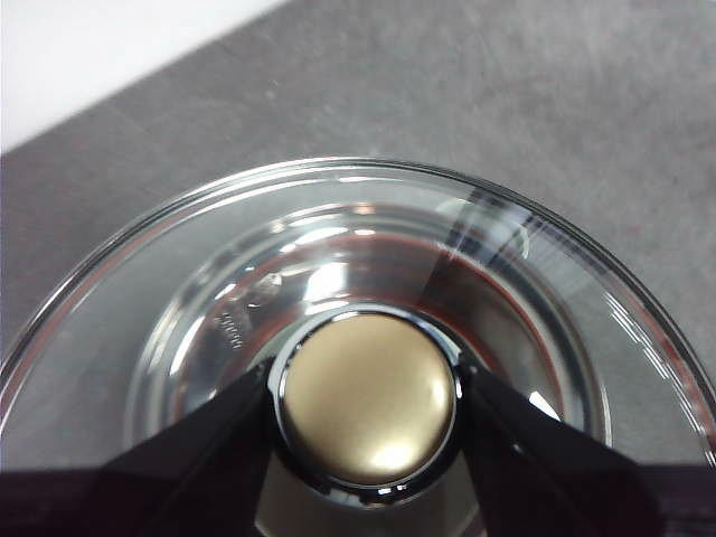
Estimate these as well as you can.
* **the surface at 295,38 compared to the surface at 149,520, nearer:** The surface at 149,520.
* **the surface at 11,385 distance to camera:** 16.7 cm.
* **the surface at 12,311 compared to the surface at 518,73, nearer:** The surface at 12,311.
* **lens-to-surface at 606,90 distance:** 60.2 cm.
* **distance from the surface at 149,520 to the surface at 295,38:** 69.0 cm.
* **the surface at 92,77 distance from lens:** 58.1 cm.
